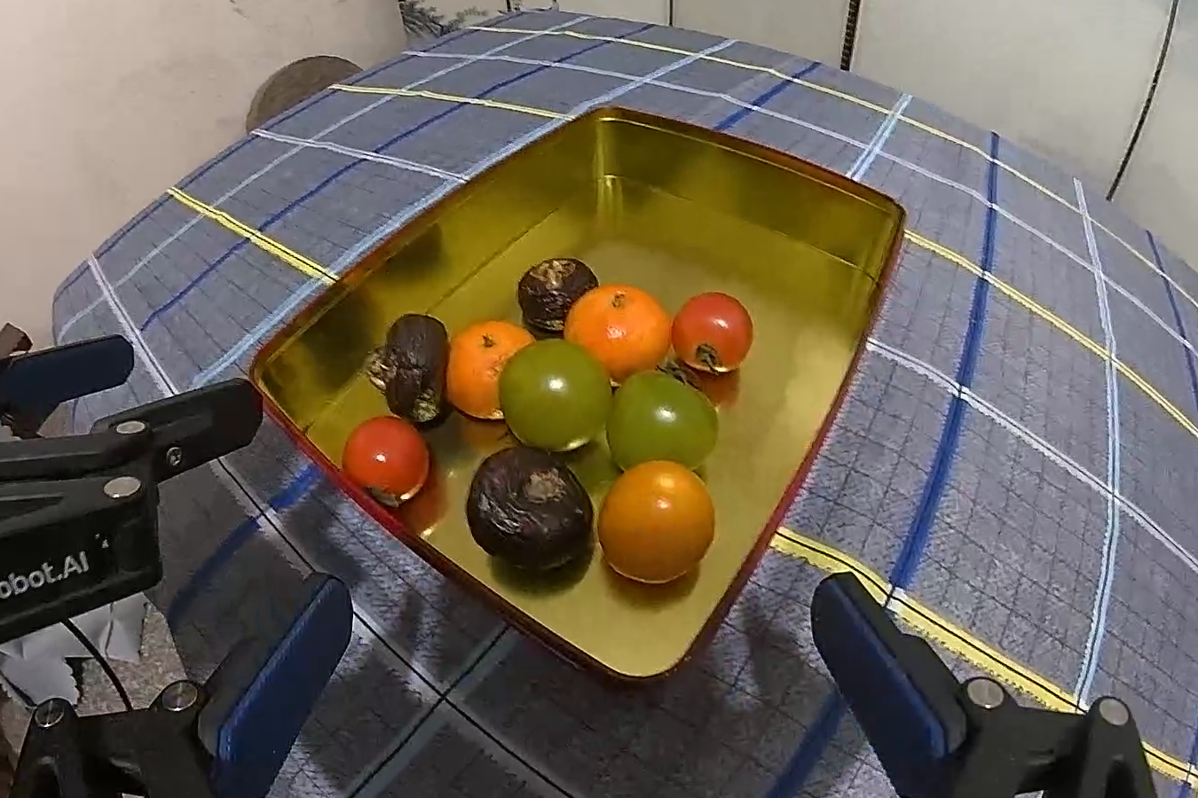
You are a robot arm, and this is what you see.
Could you estimate the x, y, z coordinates of the fruits relative to the camera? I'd like them in centimeters, and the axes are x right, y down, z forward.
(-0.8, -0.8, 16.5)

